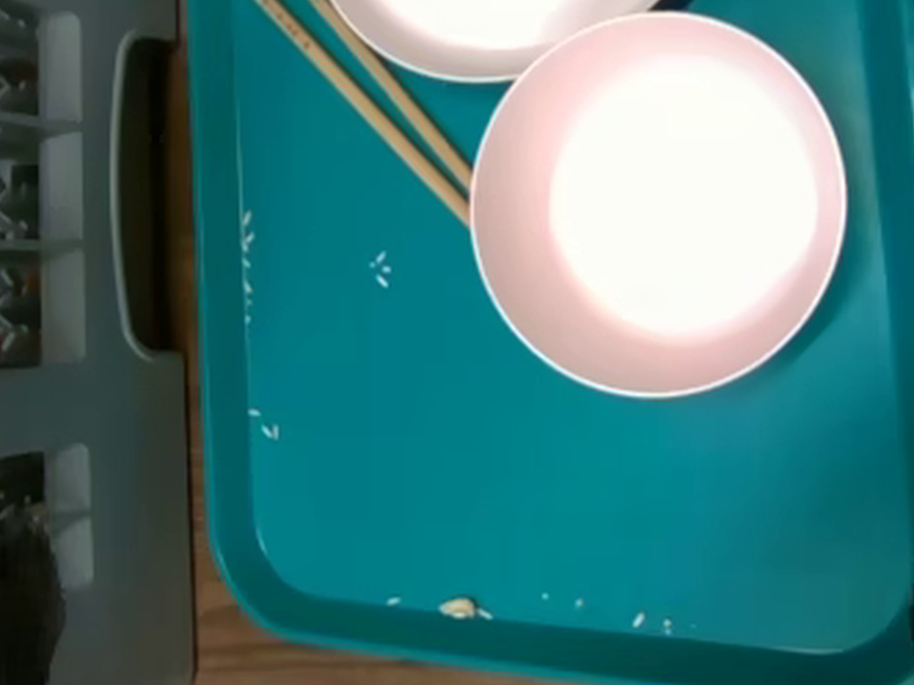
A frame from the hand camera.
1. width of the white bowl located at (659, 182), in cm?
12.1 centimeters
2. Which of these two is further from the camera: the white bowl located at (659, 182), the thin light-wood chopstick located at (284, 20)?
The thin light-wood chopstick
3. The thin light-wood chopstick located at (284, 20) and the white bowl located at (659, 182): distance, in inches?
7.5 inches
